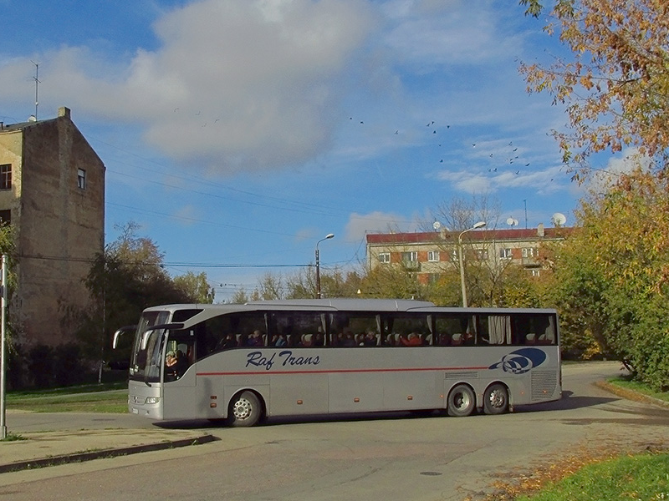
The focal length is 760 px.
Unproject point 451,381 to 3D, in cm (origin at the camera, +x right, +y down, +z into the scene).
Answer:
(344, 386, 2249)

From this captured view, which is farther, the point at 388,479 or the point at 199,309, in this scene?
the point at 199,309

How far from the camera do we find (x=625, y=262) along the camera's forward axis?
17.9 m

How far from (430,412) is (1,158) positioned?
1410 inches

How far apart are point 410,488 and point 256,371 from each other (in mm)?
9274

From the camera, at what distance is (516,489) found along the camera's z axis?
10.3m

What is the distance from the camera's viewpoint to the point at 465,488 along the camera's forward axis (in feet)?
35.4

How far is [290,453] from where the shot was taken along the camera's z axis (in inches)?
557

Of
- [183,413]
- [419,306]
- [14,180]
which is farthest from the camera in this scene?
[14,180]

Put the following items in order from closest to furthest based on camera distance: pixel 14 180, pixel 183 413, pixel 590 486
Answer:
pixel 590 486
pixel 183 413
pixel 14 180

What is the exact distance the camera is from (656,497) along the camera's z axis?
771 centimetres

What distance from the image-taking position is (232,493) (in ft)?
33.3

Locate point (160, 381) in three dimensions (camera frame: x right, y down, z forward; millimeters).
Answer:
(-4260, 3198, 18513)

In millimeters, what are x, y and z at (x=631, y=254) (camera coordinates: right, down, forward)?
(8420, 107, 21734)

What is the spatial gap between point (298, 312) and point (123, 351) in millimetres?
30008

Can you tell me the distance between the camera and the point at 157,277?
5955cm

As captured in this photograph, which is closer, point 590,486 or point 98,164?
point 590,486

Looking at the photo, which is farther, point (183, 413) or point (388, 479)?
point (183, 413)

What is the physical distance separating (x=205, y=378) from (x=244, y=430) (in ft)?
5.48

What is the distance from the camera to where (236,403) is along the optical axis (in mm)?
19423

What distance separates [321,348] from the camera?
20.7m

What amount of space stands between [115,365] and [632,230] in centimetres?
1463

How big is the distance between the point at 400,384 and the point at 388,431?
2961 mm
